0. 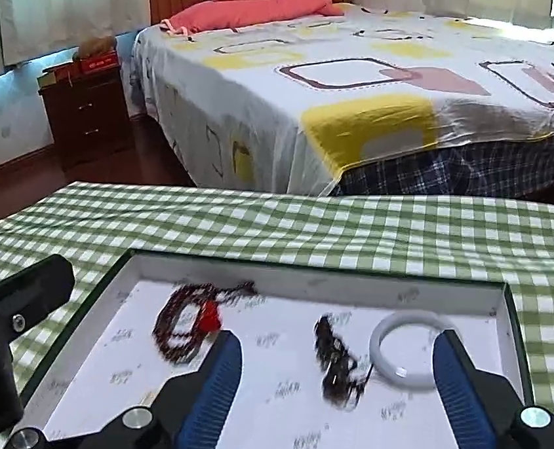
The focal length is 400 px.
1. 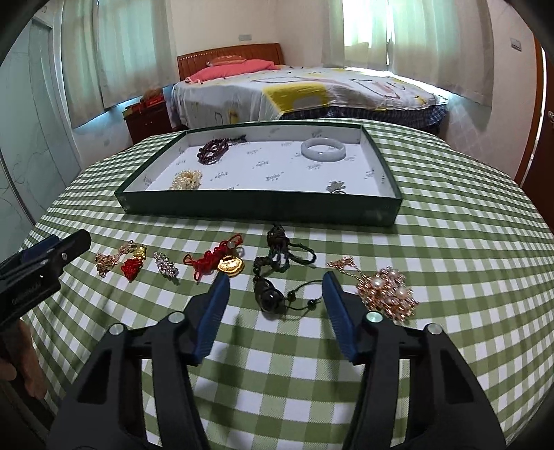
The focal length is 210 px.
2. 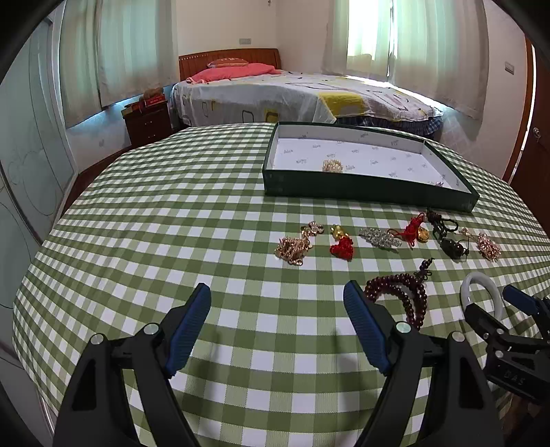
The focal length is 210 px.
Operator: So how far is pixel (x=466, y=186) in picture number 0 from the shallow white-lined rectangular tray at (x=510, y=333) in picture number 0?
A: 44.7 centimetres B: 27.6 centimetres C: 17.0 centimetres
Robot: A: 44.7 centimetres
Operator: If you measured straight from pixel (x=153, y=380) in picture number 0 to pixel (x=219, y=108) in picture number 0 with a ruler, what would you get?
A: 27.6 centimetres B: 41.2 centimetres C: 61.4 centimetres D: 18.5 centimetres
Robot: C: 61.4 centimetres
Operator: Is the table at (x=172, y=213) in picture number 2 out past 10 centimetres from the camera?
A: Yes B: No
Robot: A: Yes
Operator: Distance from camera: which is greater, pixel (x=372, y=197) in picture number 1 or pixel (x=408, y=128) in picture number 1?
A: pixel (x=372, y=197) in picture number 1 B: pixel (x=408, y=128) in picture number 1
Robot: B: pixel (x=408, y=128) in picture number 1
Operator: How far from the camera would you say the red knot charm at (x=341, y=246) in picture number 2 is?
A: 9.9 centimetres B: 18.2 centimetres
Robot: B: 18.2 centimetres
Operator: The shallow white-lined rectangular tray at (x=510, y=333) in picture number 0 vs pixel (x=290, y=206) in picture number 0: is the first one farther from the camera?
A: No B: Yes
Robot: A: No
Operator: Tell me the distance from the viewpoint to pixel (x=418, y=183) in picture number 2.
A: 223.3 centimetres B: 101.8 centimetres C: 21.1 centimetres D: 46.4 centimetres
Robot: C: 21.1 centimetres
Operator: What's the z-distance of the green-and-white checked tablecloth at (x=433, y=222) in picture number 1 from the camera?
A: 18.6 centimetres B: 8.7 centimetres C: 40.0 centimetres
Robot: A: 18.6 centimetres
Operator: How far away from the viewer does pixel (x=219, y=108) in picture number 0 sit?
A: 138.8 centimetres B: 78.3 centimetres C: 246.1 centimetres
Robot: B: 78.3 centimetres
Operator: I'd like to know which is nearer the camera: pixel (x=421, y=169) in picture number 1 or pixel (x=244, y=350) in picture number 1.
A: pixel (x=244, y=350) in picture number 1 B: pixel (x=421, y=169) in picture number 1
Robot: A: pixel (x=244, y=350) in picture number 1
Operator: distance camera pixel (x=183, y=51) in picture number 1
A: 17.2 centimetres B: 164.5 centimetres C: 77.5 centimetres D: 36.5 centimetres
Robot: B: 164.5 centimetres
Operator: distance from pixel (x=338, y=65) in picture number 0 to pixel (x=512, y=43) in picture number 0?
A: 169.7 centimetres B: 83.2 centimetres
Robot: B: 83.2 centimetres
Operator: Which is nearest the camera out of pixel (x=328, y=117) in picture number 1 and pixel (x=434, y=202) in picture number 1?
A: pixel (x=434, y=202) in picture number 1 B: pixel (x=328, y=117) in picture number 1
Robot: A: pixel (x=434, y=202) in picture number 1
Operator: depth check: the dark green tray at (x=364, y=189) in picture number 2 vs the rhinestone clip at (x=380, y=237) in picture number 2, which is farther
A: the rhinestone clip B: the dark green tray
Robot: B: the dark green tray
